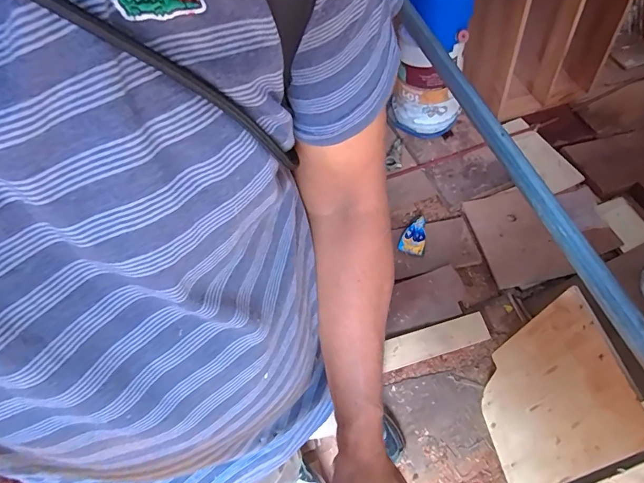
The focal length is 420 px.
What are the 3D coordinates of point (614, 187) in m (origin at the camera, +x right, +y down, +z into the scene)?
(1.091, -0.201, 1.444)

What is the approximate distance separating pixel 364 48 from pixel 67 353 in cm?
21.8

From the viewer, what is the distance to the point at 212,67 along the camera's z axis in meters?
0.173

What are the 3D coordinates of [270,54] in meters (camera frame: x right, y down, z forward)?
(-0.021, -0.080, 0.187)

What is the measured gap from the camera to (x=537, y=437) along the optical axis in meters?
0.929

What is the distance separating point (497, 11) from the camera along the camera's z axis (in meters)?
1.481

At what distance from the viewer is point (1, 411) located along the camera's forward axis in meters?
0.199

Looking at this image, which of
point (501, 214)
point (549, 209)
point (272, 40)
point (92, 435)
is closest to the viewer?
point (272, 40)

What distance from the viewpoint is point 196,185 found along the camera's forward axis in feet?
0.618

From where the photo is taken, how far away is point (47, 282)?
190 mm

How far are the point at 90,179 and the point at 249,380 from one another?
15.7 centimetres

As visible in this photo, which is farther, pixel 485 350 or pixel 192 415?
pixel 485 350

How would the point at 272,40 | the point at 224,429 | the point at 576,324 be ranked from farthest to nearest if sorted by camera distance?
1. the point at 576,324
2. the point at 224,429
3. the point at 272,40

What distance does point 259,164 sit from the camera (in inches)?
8.21

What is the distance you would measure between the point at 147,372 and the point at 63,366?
1.66 inches

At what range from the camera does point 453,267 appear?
1.358m

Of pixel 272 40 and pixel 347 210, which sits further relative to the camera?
pixel 347 210

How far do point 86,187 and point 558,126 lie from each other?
1.921 m

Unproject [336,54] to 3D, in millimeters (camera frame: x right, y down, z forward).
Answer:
(9, -102, 234)

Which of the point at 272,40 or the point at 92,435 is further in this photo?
the point at 92,435

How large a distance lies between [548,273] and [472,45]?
3.157 feet

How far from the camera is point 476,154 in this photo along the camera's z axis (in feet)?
5.267

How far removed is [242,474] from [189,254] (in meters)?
0.335
